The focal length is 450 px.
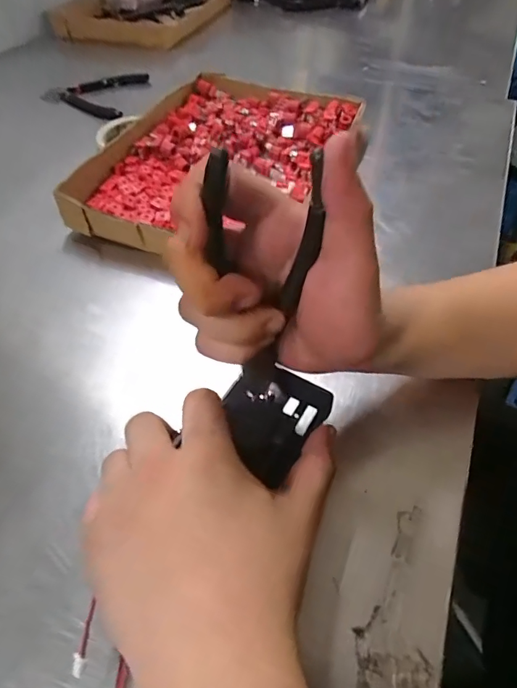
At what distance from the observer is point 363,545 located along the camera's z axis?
0.256 meters

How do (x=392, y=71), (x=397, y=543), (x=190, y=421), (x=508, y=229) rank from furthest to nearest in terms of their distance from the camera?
(x=508, y=229), (x=392, y=71), (x=397, y=543), (x=190, y=421)

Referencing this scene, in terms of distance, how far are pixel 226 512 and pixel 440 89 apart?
2.213 feet

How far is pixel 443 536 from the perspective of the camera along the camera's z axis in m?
0.261

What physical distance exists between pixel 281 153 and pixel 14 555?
642 millimetres

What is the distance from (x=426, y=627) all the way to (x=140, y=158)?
495 mm

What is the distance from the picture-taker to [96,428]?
0.747 meters

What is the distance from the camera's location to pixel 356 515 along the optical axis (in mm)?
266

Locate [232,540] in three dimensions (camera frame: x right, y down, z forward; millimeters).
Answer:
(-11, 82, 189)

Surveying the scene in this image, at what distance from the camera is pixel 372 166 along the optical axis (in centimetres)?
49.5

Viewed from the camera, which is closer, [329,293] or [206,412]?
[329,293]

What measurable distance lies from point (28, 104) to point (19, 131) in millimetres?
48

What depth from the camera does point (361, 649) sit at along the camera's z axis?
22.4cm

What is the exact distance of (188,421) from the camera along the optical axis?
235mm

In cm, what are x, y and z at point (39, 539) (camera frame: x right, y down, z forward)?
(-31.7, 28.4, 65.9)

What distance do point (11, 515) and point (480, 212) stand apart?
2.375 feet

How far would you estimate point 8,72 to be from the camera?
2.404 ft

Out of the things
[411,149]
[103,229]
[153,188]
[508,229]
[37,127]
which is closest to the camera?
[103,229]

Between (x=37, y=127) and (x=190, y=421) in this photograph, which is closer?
(x=190, y=421)

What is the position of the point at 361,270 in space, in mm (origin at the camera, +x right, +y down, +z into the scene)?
(45, -32, 198)

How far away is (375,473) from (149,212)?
0.327m

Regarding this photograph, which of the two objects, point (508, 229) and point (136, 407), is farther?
point (508, 229)

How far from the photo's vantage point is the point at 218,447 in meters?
0.216
